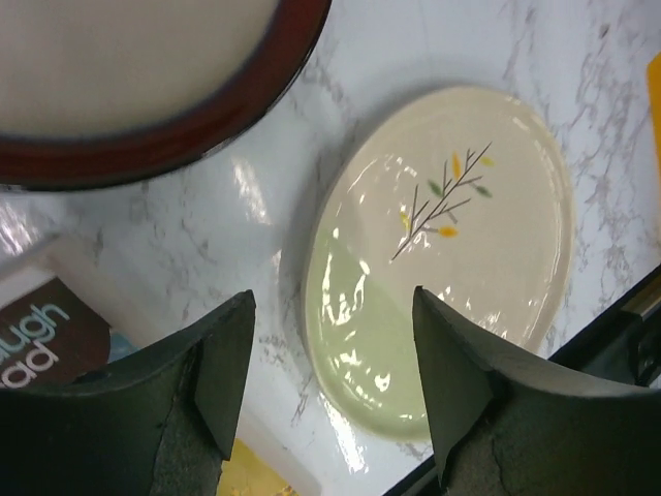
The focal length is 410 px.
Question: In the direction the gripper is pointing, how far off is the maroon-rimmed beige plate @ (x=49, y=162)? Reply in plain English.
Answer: The along-axis distance from the fingertips to the maroon-rimmed beige plate @ (x=49, y=162) works out to 22 millimetres.

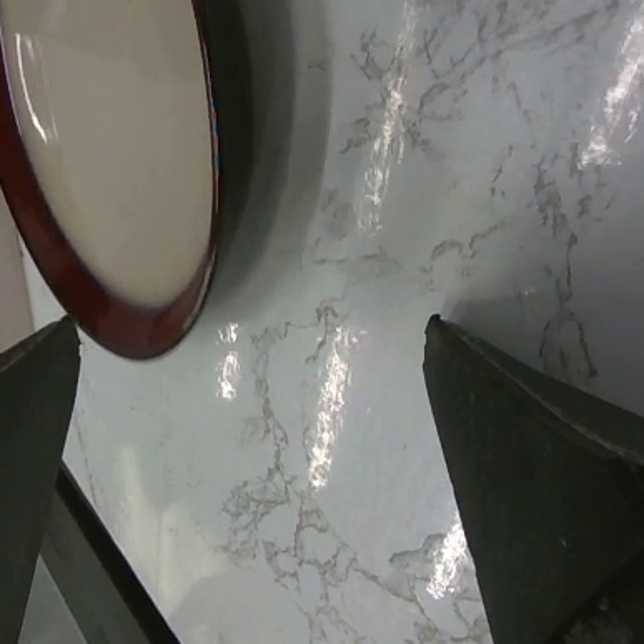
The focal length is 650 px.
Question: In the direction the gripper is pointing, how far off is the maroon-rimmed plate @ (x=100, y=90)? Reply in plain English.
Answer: The along-axis distance from the fingertips to the maroon-rimmed plate @ (x=100, y=90) works out to 122 millimetres.

